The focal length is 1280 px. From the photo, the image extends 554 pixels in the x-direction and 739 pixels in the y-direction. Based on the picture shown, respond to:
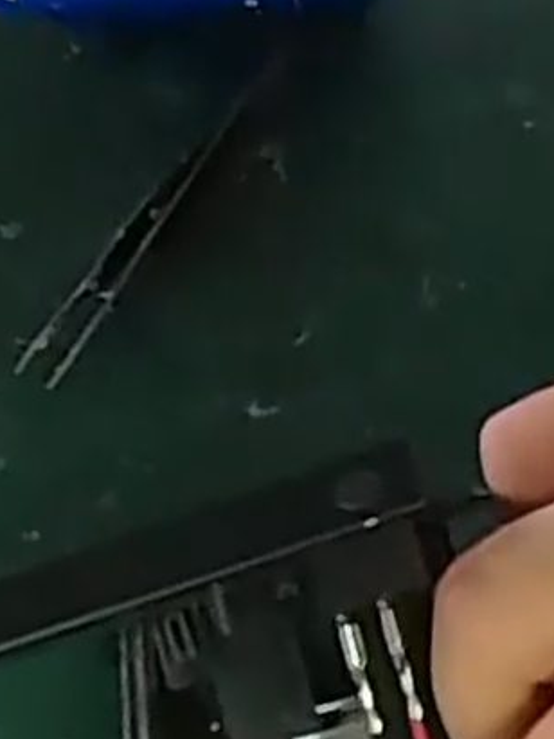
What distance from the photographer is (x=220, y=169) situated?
13.62 inches

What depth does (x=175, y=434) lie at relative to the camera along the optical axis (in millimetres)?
309

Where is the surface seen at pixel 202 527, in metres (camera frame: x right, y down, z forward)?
(-0.011, 0.023, 0.200)

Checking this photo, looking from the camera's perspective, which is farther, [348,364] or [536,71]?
[536,71]

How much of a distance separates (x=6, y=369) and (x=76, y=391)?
0.02m

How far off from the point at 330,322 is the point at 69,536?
0.259 ft

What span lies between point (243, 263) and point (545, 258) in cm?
7.7

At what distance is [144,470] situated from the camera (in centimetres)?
30.6

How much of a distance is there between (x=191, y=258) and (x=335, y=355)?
0.05 meters

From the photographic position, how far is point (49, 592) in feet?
0.66

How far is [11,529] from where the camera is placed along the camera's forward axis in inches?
11.99

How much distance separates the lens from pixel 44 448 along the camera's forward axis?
0.31 meters

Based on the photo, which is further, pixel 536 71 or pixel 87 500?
pixel 536 71

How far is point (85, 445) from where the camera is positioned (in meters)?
0.31

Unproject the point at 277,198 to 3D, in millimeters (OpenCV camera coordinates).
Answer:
(0, -46, 343)

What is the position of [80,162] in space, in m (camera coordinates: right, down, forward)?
(-0.055, -0.058, 0.361)

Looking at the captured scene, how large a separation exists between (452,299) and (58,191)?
0.376 ft

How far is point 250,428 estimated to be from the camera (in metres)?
0.31

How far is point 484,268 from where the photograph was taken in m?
0.32

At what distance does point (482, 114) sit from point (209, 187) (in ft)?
0.26
